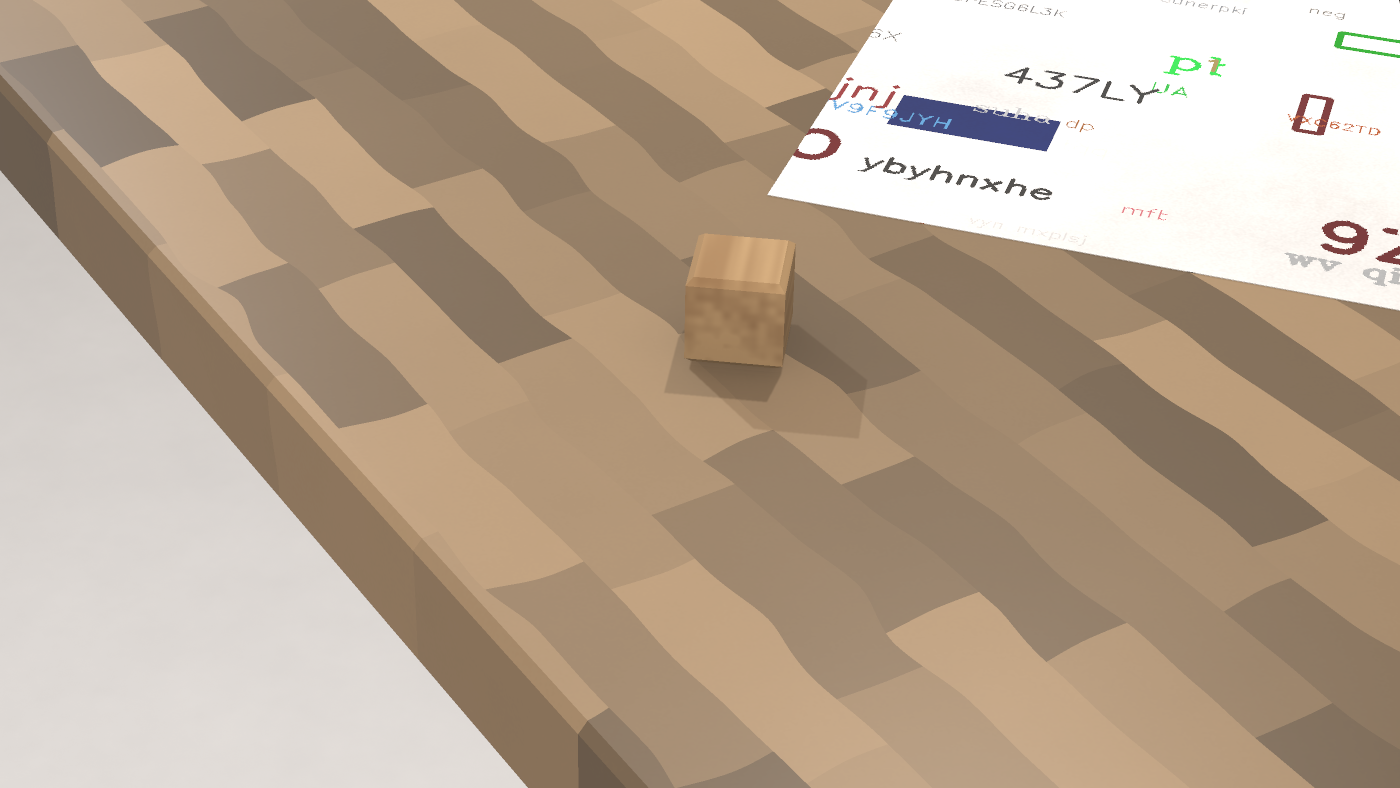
Compared with pixel <859, 87>, is the block at <739, 300> farther from the camera? Write 1 for yes and 0 for no. -> 0
Compared with pixel <1286, 384>, is pixel <781, 133> farther from the camera? Write 1 for yes and 0 for no. -> 1
Compared with pixel <1386, 72>, is pixel <15, 432> farther from the camera? Write 1 for yes and 0 for no. -> 1
Compared with pixel <1360, 147>, is pixel <449, 702> farther from the camera? Write 1 for yes and 0 for no. -> 1
What's the straight distance from the block at <739, 300> over to pixel <859, 87>? Tell me briefly. -> Roughly 12.8 centimetres in a straight line.
